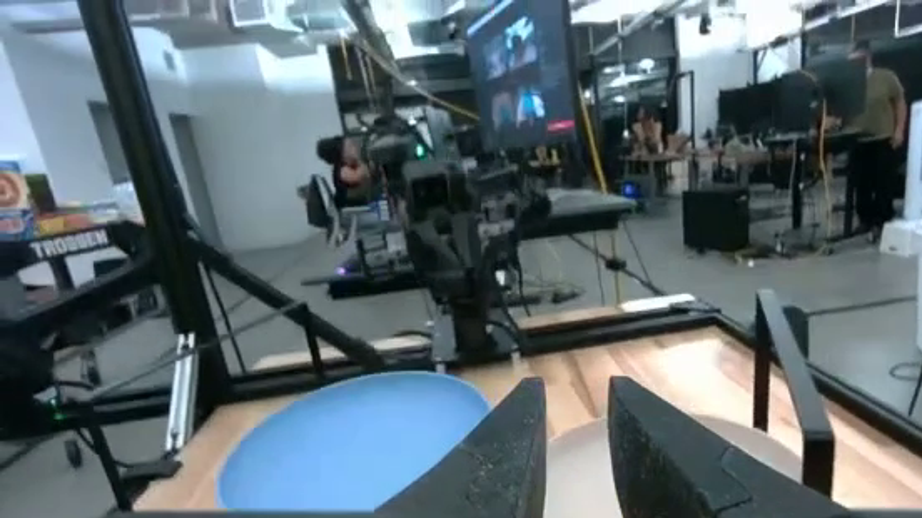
Q: Is the bright blue plate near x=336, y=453 at a distance of less than 91cm from the tips of the gripper fingers? Return a boolean.
A: true
